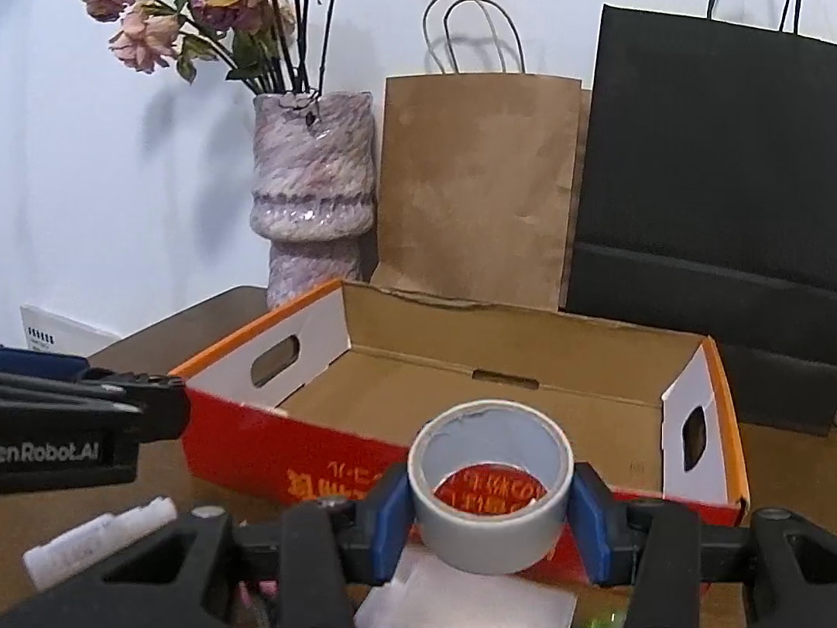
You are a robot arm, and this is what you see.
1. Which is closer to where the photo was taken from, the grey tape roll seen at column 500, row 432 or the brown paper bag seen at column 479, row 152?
The grey tape roll
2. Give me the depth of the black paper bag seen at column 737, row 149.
0.406 meters
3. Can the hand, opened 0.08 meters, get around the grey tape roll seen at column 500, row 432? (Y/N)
Y
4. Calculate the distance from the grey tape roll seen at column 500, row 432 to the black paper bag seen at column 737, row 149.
0.360 meters
